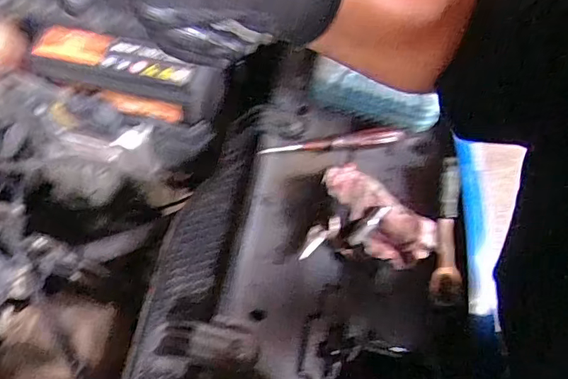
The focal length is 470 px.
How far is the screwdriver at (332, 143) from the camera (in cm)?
63.9
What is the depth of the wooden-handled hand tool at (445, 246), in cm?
58.9
